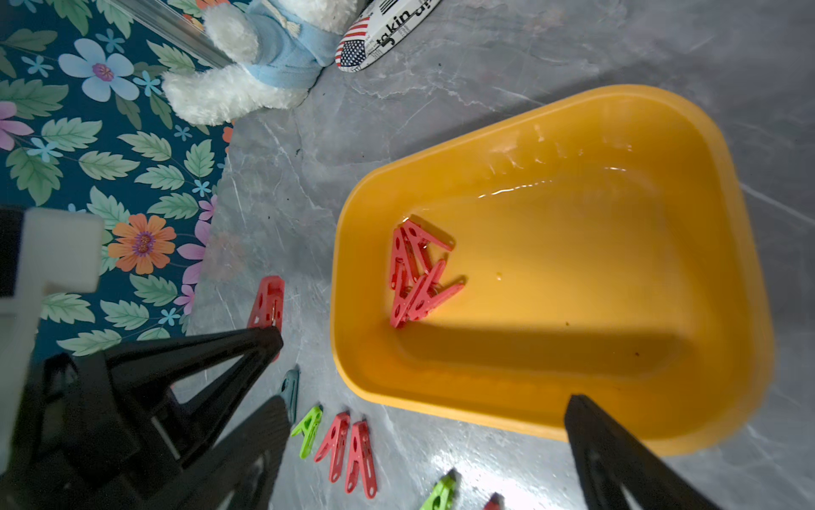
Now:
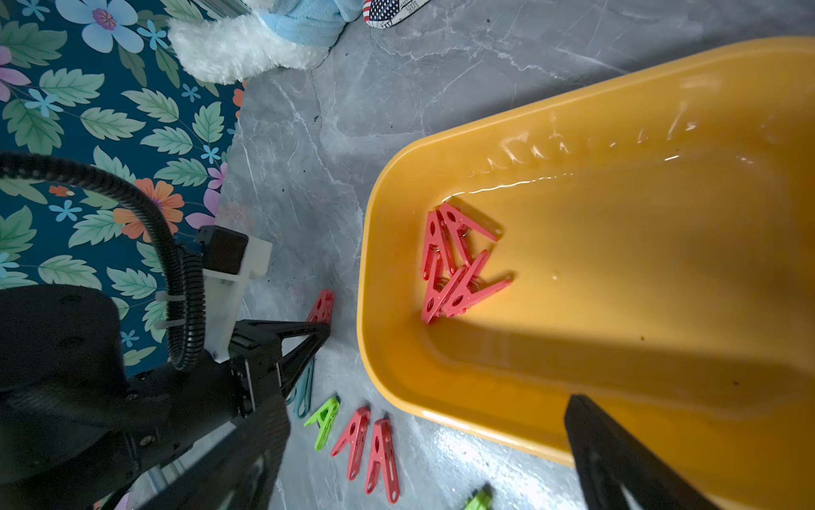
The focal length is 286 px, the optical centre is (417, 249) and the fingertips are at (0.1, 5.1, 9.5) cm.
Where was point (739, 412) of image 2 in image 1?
[640, 378]
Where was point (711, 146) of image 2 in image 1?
[606, 162]
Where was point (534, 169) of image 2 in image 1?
[477, 187]
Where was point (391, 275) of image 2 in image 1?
[362, 288]
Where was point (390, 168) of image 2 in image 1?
[356, 192]
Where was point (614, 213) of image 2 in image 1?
[540, 220]
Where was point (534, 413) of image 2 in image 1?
[485, 393]
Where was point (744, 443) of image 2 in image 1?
[641, 402]
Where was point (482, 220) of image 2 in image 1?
[438, 234]
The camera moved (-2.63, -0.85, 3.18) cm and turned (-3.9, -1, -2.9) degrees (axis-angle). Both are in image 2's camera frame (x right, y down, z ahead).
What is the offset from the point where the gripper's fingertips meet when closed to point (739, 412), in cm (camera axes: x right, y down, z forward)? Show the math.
Same point in image 1: (640, 378)
Lens distortion: small
With the camera's turn undone = (640, 378) rotated by (3.9, 1, 2.9) degrees = (635, 368)
Shift in x = 635 − 739 = -104 px
Pixels from centre = 635 − 417 = 218 px
Depth = (focal length × move right − pixels from centre × move ahead) ÷ shift = (286 × (-2.63) − 218 × 3.18) ÷ (-104) = (-752.18 − 693.24) ÷ (-104) = -1445.42 ÷ (-104) = 13.9 cm
Right of the camera ≈ 15.7 cm
Down from the camera ≈ 7.6 cm
Offset = (right, down, depth) − fingertips = (15.7, 7.6, 13.9) − (0.1, 5.1, 9.5) = (15.6, 2.5, 4.4) cm
If I closed now, would that point be between the fingertips? no
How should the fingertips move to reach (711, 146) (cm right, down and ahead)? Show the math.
Same point in image 1: (606, 162)
Lens distortion: small
With the camera's turn undone = (606, 162) rotated by (3.9, 1, 2.9) degrees = (622, 149)
Shift in x = 622 − 711 = -89 px
Pixels from centre = 622 − 417 = 205 px
Depth = (focal length × move right − pixels from centre × move ahead) ÷ shift = (286 × (-2.63) − 205 × 3.18) ÷ (-89) = (-752.18 − 651.9) ÷ (-89) = -1404.08 ÷ (-89) = 15.8 cm
Right of the camera ≈ 16.3 cm
Down from the camera ≈ -5.3 cm
Offset = (right, down, depth) − fingertips = (16.3, -5.3, 15.8) − (0.1, 5.1, 9.5) = (16.2, -10.4, 6.3) cm
If I closed now, would that point be between the fingertips? no
